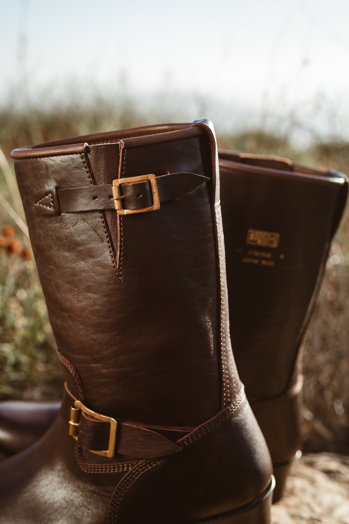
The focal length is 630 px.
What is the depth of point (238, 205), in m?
0.498
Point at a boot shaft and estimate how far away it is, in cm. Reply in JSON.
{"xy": [133, 274], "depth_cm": 39.3}
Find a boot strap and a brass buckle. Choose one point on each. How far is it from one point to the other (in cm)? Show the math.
Boot strap: pixel (133, 433), depth ≈ 41.9 cm
Brass buckle: pixel (94, 415), depth ≈ 42.2 cm
Offset in the image plane ≈ 2.8 cm
Depth offset = 42.2 - 41.9 = 0.3 cm
Straight-line distance = √(offset in the image plane² + depth offset²) = √(2.8² + 0.3²) = 2.8 cm
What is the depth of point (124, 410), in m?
0.421
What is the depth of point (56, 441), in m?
0.460
